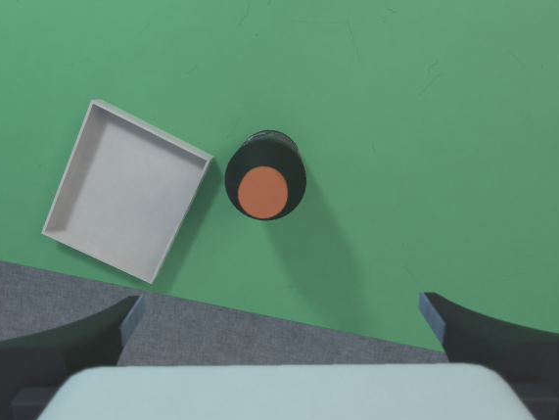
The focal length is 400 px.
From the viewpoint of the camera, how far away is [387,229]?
0.379m

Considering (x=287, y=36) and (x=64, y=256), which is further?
(x=64, y=256)

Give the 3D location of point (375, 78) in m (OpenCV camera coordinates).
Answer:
(0.083, -0.113, 0.342)

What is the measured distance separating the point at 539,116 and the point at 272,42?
242 mm

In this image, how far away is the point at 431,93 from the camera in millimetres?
345

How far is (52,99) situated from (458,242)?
1.297 feet

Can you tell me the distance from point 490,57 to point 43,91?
38.8cm

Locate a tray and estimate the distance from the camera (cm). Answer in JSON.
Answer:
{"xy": [125, 191], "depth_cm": 36.8}

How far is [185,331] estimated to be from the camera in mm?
1235

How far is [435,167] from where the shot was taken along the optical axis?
1.190 feet

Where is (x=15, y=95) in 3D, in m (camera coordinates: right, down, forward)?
(-0.234, -0.101, 0.348)

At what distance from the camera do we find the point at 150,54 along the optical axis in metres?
0.338

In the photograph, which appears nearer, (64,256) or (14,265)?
(64,256)

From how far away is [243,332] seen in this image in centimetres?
123.4

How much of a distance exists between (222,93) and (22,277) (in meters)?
1.153

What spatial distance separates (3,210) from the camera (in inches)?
14.86

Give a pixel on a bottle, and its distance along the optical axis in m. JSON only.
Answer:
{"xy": [263, 180], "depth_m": 0.239}

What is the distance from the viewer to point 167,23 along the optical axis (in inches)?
13.02

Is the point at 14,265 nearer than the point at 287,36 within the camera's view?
No
